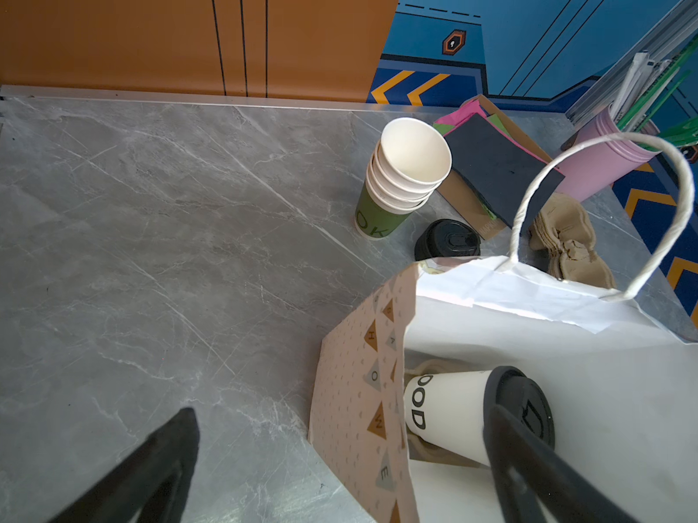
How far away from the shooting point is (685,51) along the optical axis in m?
0.426

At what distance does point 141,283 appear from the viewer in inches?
14.15

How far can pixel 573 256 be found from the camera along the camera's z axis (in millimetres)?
481

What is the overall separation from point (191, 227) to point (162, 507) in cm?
37.8

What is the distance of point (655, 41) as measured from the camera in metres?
0.620

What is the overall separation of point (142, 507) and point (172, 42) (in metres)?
0.560

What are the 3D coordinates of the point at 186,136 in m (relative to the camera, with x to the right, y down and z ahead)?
(-0.254, -0.183, 0.451)

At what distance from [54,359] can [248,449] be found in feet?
0.746

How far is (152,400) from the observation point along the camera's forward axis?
1.050 feet

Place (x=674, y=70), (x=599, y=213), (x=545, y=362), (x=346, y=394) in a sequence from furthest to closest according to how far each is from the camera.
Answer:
(x=599, y=213), (x=674, y=70), (x=545, y=362), (x=346, y=394)

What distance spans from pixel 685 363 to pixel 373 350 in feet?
0.689

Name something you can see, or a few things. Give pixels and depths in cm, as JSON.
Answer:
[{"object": "takeout coffee", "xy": [446, 416], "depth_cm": 29.0}]

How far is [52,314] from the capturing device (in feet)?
1.063

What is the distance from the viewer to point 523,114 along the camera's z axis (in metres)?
0.712

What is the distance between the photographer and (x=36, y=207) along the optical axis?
1.180 feet

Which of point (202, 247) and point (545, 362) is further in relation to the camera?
point (202, 247)

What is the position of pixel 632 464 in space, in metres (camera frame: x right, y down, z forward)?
(0.203, 0.136, 0.218)

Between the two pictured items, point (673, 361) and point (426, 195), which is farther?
point (426, 195)
